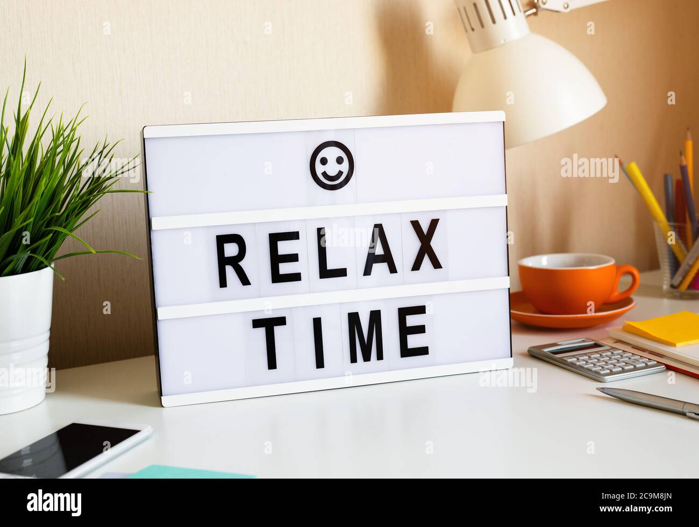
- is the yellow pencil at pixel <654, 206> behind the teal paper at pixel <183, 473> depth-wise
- yes
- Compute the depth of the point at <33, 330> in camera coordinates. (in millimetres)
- 906 millimetres
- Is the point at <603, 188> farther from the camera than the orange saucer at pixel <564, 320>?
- yes
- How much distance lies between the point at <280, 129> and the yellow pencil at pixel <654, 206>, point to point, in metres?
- 0.508 metres
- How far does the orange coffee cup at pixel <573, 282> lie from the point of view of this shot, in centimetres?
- 107.5 centimetres
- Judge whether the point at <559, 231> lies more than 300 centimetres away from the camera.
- no
